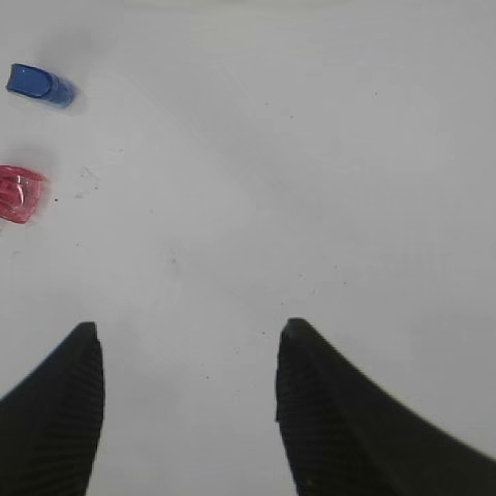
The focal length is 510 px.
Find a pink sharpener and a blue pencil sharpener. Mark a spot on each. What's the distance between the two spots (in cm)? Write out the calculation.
Pink sharpener: at (7, 188), depth ≈ 35.3 cm
Blue pencil sharpener: at (35, 83), depth ≈ 32.5 cm
Difference in the image plane ≈ 7.1 cm
Depth difference = 35.3 - 32.5 = 2.8 cm
Distance = √(difference in the image plane² + depth difference²) = √(7.1² + 2.8²) = 7.6 cm
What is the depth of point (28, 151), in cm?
36.5
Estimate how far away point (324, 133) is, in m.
0.339
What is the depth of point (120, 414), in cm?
36.8
